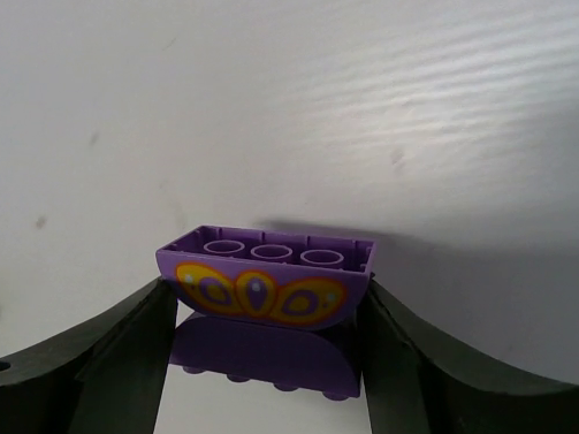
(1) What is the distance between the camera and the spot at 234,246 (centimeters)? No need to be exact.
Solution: 15
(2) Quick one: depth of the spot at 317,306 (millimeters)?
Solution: 124
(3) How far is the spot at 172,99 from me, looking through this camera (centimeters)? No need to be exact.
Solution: 20
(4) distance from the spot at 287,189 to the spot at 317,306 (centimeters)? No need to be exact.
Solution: 7
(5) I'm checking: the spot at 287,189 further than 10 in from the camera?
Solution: nope
